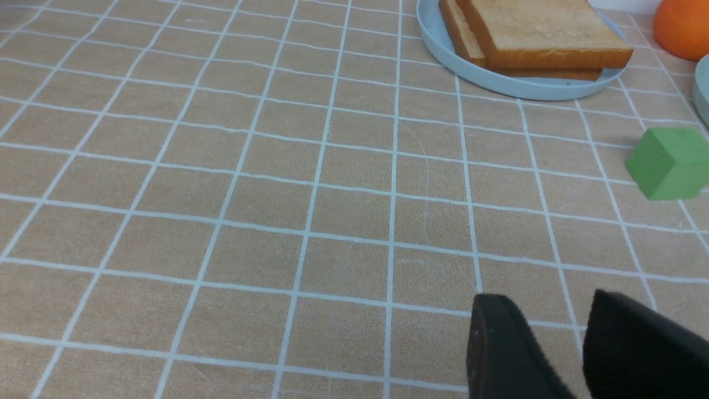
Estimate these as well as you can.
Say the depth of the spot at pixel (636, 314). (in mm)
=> Roughly 101 millimeters.
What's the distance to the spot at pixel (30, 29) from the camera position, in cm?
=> Roughly 37.6 centimeters.
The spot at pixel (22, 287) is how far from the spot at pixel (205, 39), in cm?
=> Roughly 23.8 centimeters.
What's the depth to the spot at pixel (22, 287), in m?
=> Roughly 0.232 meters.
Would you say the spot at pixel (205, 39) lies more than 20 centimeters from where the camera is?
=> Yes.
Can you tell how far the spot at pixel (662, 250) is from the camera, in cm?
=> Roughly 29.8 centimeters.
